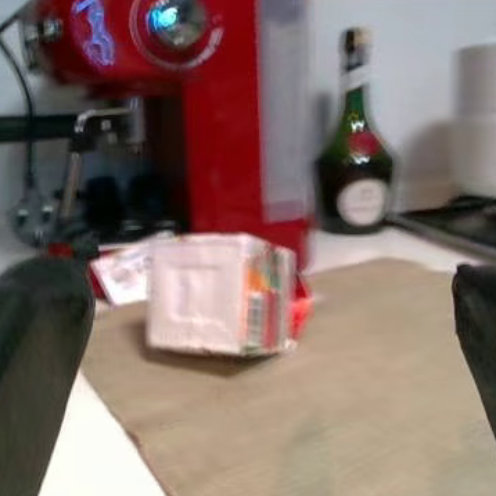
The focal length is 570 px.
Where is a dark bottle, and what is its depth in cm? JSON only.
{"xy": [353, 168], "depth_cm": 65.4}
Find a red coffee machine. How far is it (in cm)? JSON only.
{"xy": [190, 53], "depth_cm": 47.1}
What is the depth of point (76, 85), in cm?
49.2
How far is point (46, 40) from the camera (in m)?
0.47
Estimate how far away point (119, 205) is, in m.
0.65
